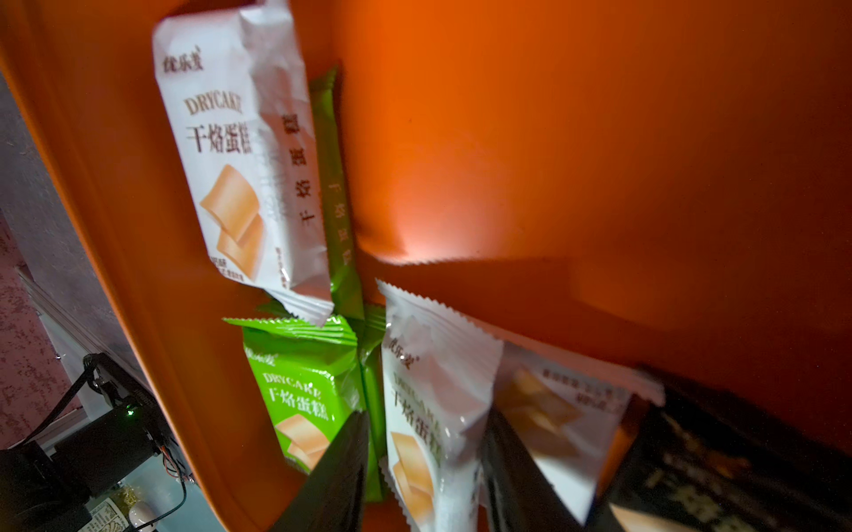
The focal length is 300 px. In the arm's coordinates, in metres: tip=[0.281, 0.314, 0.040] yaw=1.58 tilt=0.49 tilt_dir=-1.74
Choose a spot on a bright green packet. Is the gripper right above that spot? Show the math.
Bright green packet: pixel (303, 359)
Spot straight below the gripper: (422, 431)
Error right in the image ≈ -0.045 m
Error up in the image ≈ 0.013 m
Image right, in the arm's axes = (cos(yaw), sin(yaw)) = (cos(1.58), sin(1.58)) = (-0.009, 1.000)
Image up, in the arm's axes = (-sin(yaw), cos(yaw)) = (-1.000, -0.009)
Move = error right * image right + error up * image up = -0.045 * (-0.009, 1.000) + 0.013 * (-1.000, -0.009) = (-0.013, -0.045) m
New position = tip + move = (0.281, 0.314) + (-0.013, -0.045) = (0.268, 0.269) m
Distance to move = sqrt((-0.013)^2 + (-0.045)^2) = 0.047 m
Lined up (within 0.02 m)? 0.047 >= 0.02, so no
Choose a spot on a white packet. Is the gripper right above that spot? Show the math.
White packet: pixel (229, 65)
Spot straight below the gripper: (422, 431)
Error right in the image ≈ -0.049 m
Error up in the image ≈ 0.096 m
Image right, in the arm's axes = (cos(yaw), sin(yaw)) = (cos(1.58), sin(1.58)) = (-0.009, 1.000)
Image up, in the arm's axes = (-sin(yaw), cos(yaw)) = (-1.000, -0.009)
Move = error right * image right + error up * image up = -0.049 * (-0.009, 1.000) + 0.096 * (-1.000, -0.009) = (-0.096, -0.050) m
New position = tip + move = (0.281, 0.314) + (-0.096, -0.050) = (0.185, 0.264) m
Distance to move = sqrt((-0.096)^2 + (-0.050)^2) = 0.108 m
Lined up (within 0.02 m)? 0.108 >= 0.02, so no
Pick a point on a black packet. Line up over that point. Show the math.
Black packet: pixel (720, 470)
Spot straight below the gripper: (422, 431)
Error right in the image ≈ 0.072 m
Error up in the image ≈ 0.012 m (measured parallel to the ground, though from here the point appears below the landing spot)
Image right, in the arm's axes = (cos(yaw), sin(yaw)) = (cos(1.58), sin(1.58)) = (-0.009, 1.000)
Image up, in the arm's axes = (-sin(yaw), cos(yaw)) = (-1.000, -0.009)
Move = error right * image right + error up * image up = 0.072 * (-0.009, 1.000) + 0.012 * (-1.000, -0.009) = (-0.013, 0.072) m
New position = tip + move = (0.281, 0.314) + (-0.013, 0.072) = (0.268, 0.386) m
Distance to move = sqrt((-0.013)^2 + 0.072^2) = 0.073 m
Lined up before moving (within 0.02 m)? 0.073 >= 0.02, so no
